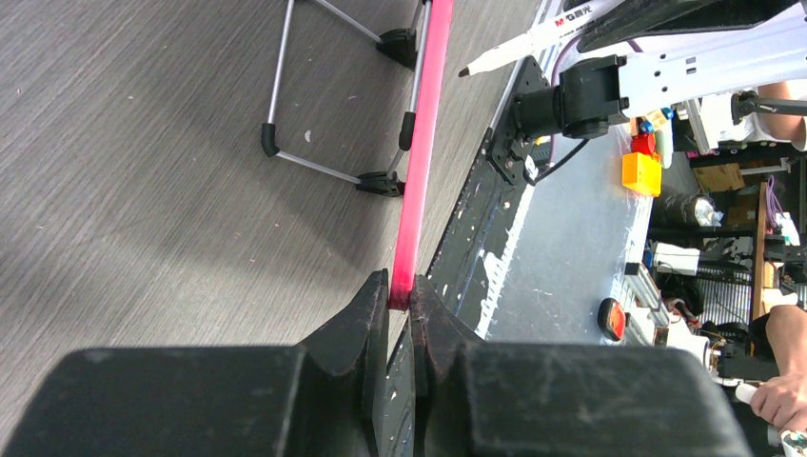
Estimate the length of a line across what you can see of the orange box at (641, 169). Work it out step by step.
Actual size ≈ 8.5 cm
Edge pixels: (640, 194), (642, 155)
Size in the image = √((642 − 640)² + (194 − 155)²) = 39 px
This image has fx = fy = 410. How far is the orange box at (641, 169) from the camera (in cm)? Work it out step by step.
Depth = focal length × actual size / size in the image = 410 × 8.5 / 39 = 89.4 cm
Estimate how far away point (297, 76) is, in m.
0.351
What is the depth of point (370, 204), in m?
0.401
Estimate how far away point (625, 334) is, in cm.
82.7
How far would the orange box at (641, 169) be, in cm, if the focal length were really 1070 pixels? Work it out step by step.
Depth = focal length × actual size / size in the image = 1070 × 8.5 / 39 = 233.2 cm
